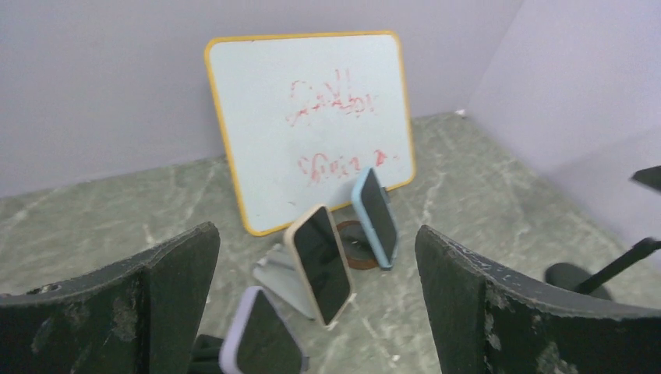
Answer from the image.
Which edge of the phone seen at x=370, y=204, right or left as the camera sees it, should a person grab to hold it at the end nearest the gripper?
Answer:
Left.
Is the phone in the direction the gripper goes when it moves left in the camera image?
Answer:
No.
